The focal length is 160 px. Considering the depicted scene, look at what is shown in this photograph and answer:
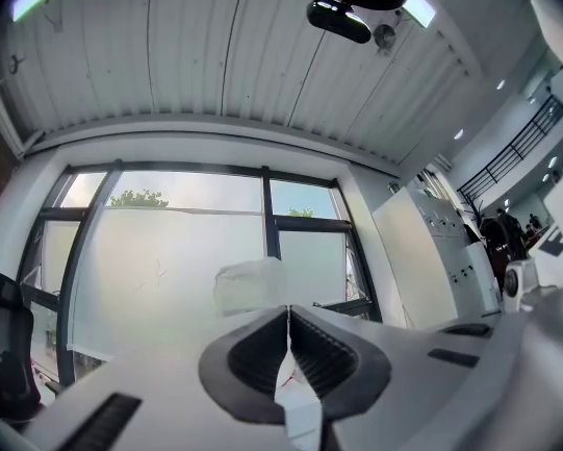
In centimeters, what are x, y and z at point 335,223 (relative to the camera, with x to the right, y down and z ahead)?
(54.6, -2.1, 152.8)

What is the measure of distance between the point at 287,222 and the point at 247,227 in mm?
357

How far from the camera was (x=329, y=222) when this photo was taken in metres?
1.516

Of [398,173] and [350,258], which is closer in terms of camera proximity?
[350,258]

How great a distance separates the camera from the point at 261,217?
4.587 feet

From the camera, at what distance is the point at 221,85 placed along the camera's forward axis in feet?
3.620

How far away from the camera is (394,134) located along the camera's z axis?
5.423ft

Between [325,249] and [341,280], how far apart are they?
34.3 cm

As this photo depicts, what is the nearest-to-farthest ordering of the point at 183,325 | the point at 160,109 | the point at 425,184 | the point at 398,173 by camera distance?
the point at 183,325
the point at 160,109
the point at 398,173
the point at 425,184

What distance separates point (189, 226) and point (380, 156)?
256.6 centimetres

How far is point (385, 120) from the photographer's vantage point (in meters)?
1.483

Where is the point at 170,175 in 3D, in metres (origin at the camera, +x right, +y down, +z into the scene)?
(-1.141, -0.512, 1.377)

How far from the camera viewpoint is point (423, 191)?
113.5cm

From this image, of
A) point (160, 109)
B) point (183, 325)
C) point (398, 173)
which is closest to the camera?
point (183, 325)

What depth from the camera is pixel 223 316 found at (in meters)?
0.433

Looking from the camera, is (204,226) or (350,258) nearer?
(204,226)

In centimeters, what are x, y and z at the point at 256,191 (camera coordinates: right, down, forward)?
(-25.4, -34.9, 155.7)

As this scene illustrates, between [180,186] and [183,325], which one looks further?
[180,186]

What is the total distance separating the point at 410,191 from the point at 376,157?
1190 millimetres

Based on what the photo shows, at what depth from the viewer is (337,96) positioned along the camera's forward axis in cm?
128.1

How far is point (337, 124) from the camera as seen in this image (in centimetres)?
156.1

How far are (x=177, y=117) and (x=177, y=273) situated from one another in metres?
1.433

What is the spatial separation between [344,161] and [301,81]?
1001 millimetres
